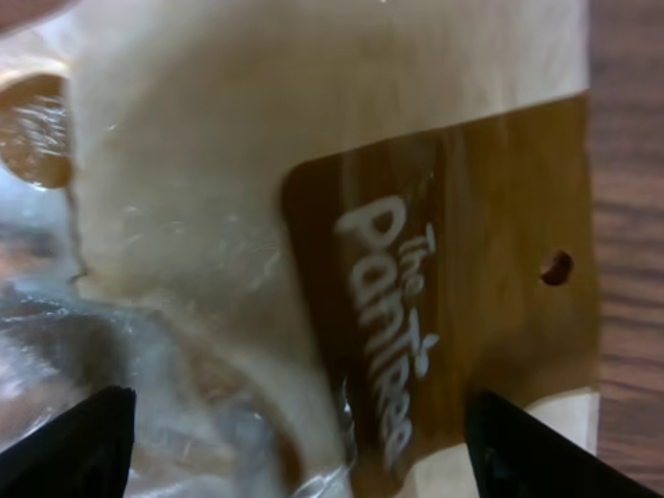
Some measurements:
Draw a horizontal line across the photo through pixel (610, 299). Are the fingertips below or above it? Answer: Below.
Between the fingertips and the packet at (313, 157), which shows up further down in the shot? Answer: The fingertips.
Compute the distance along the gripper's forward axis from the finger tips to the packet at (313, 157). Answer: 1.1 centimetres.
